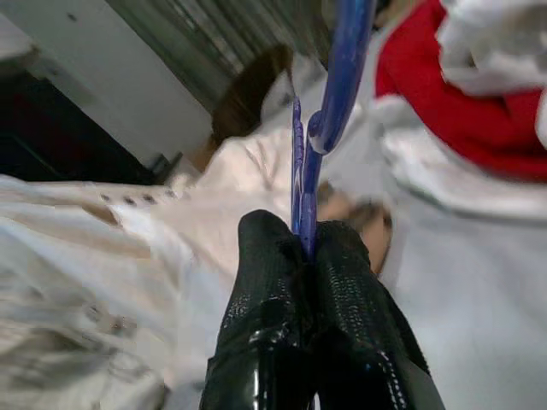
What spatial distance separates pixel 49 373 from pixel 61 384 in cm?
2.2

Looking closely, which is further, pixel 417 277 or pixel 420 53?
pixel 420 53

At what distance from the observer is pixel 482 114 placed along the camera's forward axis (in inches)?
8.42

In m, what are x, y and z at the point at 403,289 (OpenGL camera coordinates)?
(0.079, -0.052, -0.207)

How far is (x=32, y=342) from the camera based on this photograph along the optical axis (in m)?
0.407

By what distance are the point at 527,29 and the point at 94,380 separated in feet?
1.576

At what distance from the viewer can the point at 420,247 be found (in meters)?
0.220

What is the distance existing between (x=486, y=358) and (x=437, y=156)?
0.140 meters

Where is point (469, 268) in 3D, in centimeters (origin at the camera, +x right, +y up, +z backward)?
(10.8, -3.5, -18.8)

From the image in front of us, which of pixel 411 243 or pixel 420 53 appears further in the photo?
pixel 420 53

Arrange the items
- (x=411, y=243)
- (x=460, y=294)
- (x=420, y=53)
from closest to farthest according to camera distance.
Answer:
(x=460, y=294) → (x=411, y=243) → (x=420, y=53)

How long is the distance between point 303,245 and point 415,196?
0.202m

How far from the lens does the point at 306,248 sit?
83mm

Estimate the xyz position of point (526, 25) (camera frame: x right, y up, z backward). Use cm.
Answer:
(13.3, 9.4, -17.8)

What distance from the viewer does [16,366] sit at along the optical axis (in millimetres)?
406

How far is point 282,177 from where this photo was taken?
1.443 ft

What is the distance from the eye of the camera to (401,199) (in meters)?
0.266

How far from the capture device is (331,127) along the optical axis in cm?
6.5

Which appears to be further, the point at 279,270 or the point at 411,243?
the point at 411,243

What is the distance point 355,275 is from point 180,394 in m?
0.272

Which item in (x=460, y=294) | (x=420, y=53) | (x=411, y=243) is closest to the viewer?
(x=460, y=294)

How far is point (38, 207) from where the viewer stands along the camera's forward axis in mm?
253

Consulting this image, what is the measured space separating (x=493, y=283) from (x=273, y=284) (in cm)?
15.9
